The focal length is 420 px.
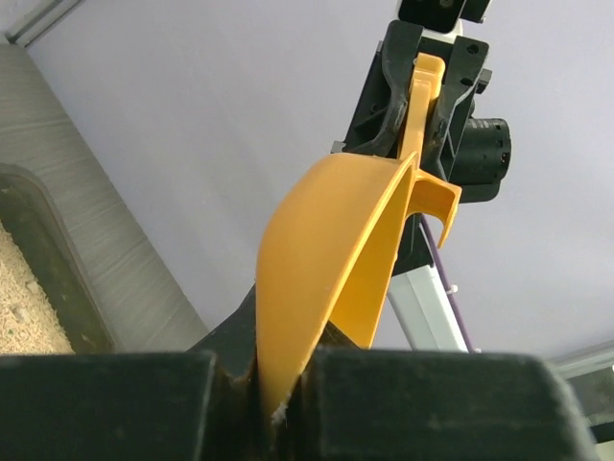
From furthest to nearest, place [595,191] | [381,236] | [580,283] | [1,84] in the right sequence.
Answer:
[580,283] > [595,191] > [1,84] > [381,236]

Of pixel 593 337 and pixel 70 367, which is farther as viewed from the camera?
pixel 593 337

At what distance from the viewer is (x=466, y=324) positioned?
0.833 meters

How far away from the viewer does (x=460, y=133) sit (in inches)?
10.47

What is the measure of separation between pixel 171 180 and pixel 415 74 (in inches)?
25.82

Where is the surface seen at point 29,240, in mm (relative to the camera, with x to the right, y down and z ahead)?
(-361, 13, 515)

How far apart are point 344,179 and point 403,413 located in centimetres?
7.3

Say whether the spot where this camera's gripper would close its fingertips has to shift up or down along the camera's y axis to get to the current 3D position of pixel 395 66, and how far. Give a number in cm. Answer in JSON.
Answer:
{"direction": "up", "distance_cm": 11.6}

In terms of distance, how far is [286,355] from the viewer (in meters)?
0.076

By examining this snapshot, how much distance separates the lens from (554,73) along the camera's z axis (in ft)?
2.206

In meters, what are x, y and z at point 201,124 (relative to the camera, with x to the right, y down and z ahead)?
(-0.194, -0.195, 0.754)

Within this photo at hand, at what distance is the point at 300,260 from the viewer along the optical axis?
0.283 feet

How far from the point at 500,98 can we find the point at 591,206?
250 mm

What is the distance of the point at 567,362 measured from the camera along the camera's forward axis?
2.708 ft

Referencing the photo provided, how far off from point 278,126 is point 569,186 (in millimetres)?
510

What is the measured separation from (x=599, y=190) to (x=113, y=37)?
0.882 m

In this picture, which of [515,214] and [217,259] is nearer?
[515,214]

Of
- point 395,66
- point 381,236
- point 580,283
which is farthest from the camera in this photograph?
point 580,283

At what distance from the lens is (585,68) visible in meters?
0.666

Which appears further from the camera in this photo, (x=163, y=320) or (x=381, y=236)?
(x=163, y=320)

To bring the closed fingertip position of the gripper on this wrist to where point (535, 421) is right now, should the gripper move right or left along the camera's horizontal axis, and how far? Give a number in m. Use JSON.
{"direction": "right", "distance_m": 0.028}

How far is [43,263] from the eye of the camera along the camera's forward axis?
0.522 meters

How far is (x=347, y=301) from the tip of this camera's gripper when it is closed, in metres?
0.033

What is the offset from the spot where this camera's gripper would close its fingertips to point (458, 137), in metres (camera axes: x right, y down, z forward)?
(0.105, -0.077, 0.117)

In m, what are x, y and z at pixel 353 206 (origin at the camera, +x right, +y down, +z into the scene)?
(0.010, -0.005, 0.092)

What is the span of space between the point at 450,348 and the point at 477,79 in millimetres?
300

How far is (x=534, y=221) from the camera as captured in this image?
751mm
